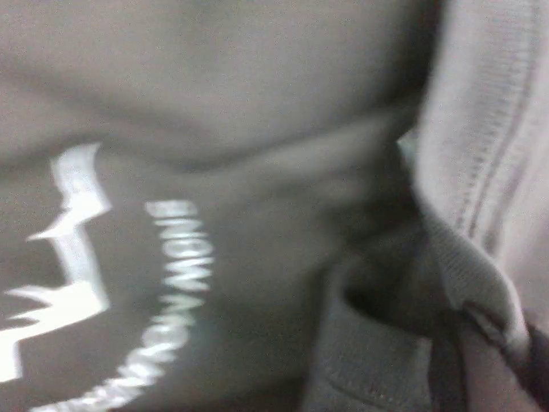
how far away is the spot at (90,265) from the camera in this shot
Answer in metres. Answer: Approx. 0.165 metres.
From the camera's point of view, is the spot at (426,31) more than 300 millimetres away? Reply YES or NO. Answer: NO.
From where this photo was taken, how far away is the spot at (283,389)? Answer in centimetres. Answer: Approx. 17.4 centimetres.
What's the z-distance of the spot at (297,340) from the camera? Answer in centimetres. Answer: Approx. 17.0 centimetres.
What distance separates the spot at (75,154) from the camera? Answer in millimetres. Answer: Approx. 159 millimetres.
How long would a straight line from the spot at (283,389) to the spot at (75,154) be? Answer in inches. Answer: Approx. 4.0 inches.
